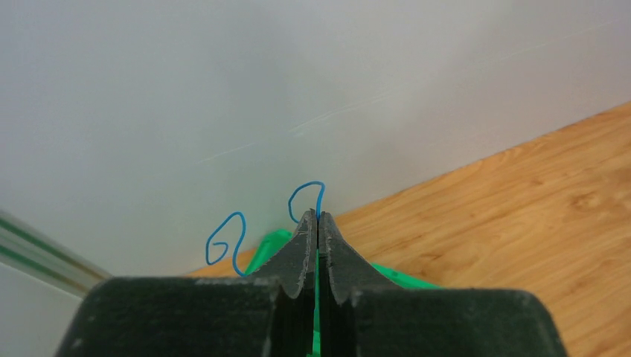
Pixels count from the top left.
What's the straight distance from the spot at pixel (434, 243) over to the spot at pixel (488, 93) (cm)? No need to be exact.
Roughly 25 cm.
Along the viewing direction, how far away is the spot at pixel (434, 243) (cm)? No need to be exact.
Roughly 54 cm.
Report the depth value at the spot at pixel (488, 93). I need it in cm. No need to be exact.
Roughly 48 cm.
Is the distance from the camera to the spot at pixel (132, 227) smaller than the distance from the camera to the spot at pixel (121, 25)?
No.
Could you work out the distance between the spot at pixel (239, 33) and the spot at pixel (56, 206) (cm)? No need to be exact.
Roughly 27 cm.
